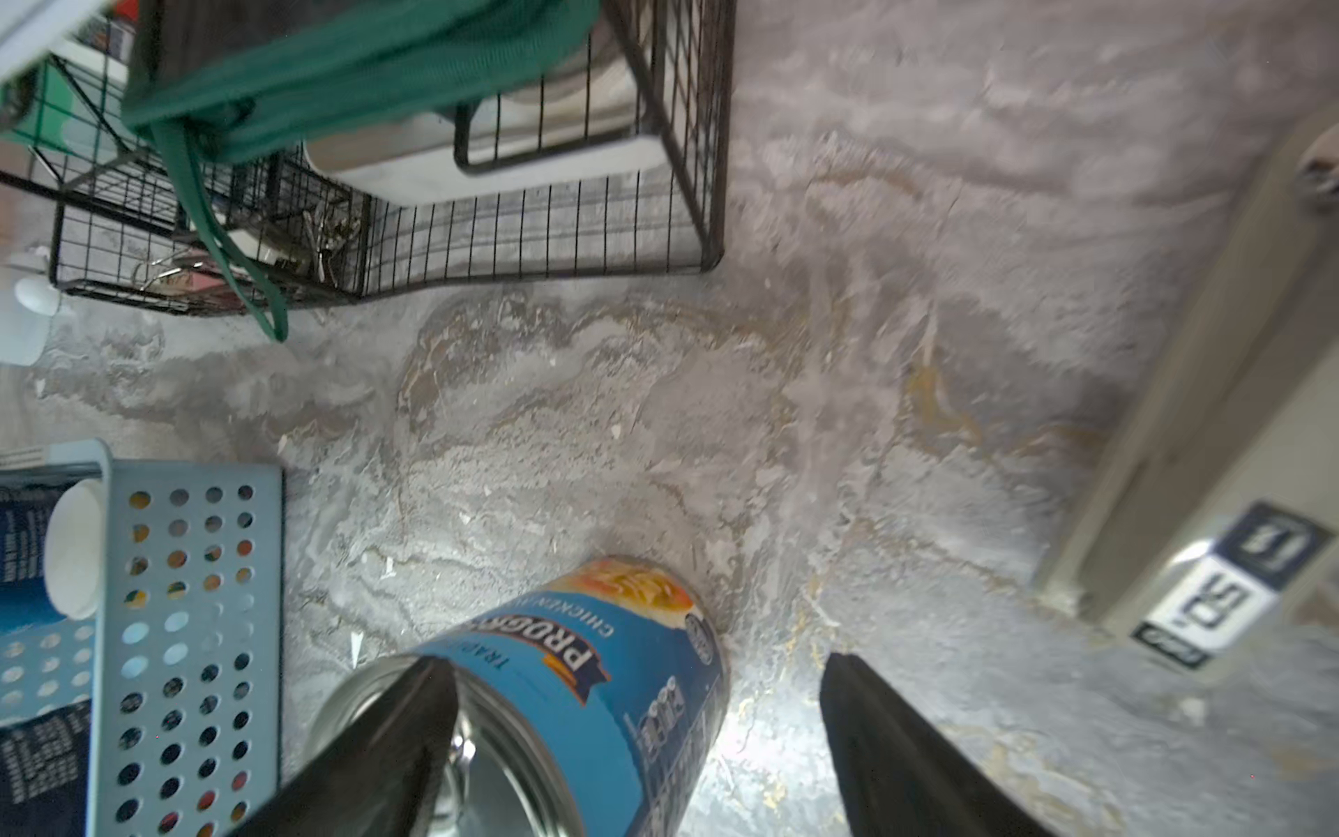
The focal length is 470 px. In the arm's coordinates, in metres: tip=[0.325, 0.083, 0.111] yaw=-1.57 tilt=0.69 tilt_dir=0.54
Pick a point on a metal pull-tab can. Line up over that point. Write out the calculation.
Metal pull-tab can: pixel (593, 675)
Going straight down, the gripper lands at: (742, 578)
Gap right in the image ~ -0.020 m
Gap up in the image ~ -0.008 m
Image right, in the arm's axes = (cos(yaw), sin(yaw)) = (cos(-1.57), sin(-1.57)) = (0.001, -1.000)
Image up, in the arm's axes = (-sin(yaw), cos(yaw)) = (1.000, 0.001)
Move = gap right * image right + gap up * image up = -0.020 * (0.001, -1.000) + (-0.008) * (1.000, 0.001) = (-0.008, 0.020) m
New position = tip + move = (0.325, 0.083) + (-0.008, 0.020) = (0.317, 0.103) m
Length of the move = sqrt((-0.008)**2 + 0.020**2) = 0.022 m
Lined up already (within 0.02 m)? 0.022 >= 0.02, so no
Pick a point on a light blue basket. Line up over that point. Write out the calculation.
Light blue basket: pixel (174, 658)
Going straight down, the gripper lands at: (742, 578)
Gap right in the image ~ -0.281 m
Gap up in the image ~ -0.052 m
Image right, in the arm's axes = (cos(yaw), sin(yaw)) = (cos(-1.57), sin(-1.57)) = (0.001, -1.000)
Image up, in the arm's axes = (-sin(yaw), cos(yaw)) = (1.000, 0.001)
Move = gap right * image right + gap up * image up = -0.281 * (0.001, -1.000) + (-0.052) * (1.000, 0.001) = (-0.052, 0.281) m
New position = tip + move = (0.325, 0.083) + (-0.052, 0.281) = (0.273, 0.364) m
Length of the move = sqrt((-0.052)**2 + 0.281**2) = 0.286 m
Lined up already (within 0.02 m)? 0.286 >= 0.02, so no
